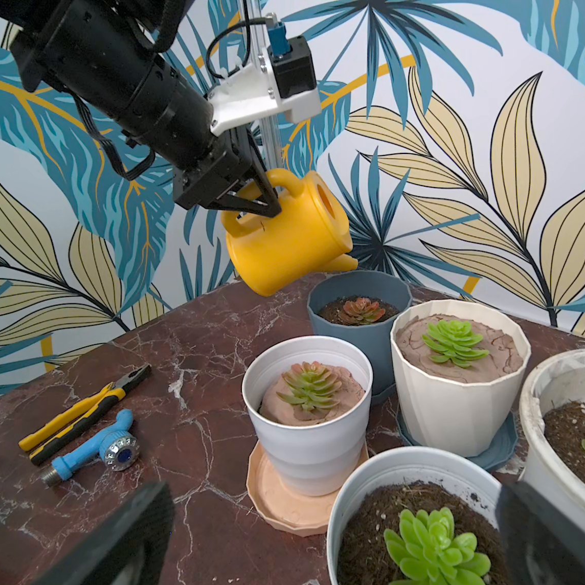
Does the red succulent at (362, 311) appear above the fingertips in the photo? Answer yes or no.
yes

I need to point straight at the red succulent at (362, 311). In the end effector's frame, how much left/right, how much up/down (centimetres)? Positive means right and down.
(+3.5, +12.5)

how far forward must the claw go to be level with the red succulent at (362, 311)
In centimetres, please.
33.9

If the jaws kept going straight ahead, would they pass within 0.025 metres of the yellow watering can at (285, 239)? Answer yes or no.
no

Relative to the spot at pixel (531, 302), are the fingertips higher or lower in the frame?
lower

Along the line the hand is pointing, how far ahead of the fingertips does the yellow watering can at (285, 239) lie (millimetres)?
297

